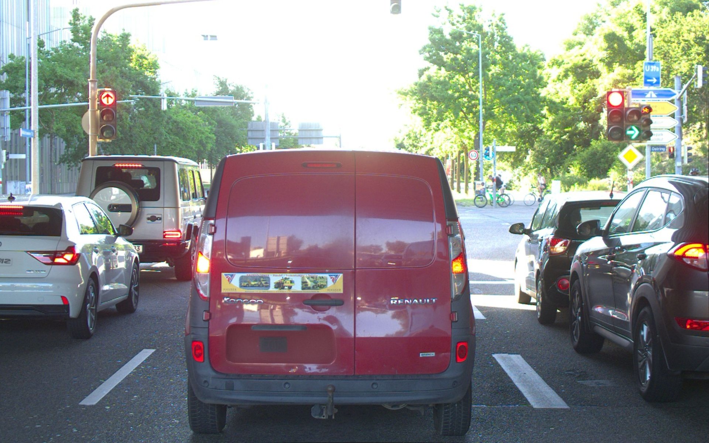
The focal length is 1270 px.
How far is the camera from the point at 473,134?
78.2 m

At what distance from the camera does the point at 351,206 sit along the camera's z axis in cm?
730

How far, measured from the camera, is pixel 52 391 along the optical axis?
9.55 meters

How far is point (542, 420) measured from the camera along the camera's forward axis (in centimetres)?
864

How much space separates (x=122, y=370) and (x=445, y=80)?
2593 inches

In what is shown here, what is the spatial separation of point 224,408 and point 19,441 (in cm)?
135

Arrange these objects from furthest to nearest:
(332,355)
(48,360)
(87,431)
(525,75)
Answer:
1. (525,75)
2. (48,360)
3. (87,431)
4. (332,355)

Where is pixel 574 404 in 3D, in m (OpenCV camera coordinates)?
(1.62, 1.35, 9.20)

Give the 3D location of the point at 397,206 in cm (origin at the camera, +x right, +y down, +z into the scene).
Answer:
(26, -6, 730)

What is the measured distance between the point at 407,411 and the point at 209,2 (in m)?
22.5

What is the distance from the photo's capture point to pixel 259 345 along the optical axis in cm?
729

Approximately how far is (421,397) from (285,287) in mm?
1007

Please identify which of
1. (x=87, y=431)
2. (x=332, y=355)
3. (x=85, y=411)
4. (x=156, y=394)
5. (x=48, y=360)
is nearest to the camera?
(x=332, y=355)

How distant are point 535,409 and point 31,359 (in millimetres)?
4700

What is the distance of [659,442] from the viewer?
791 centimetres

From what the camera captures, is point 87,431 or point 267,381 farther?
point 87,431

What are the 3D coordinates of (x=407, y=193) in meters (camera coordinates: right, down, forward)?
(0.32, -0.13, 7.37)

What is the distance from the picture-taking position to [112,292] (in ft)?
42.9

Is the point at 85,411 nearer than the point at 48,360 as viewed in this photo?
Yes

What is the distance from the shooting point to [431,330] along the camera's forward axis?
288 inches

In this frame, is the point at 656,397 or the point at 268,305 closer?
the point at 268,305

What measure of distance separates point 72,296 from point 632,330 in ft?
17.3

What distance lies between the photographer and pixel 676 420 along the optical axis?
8.68 metres
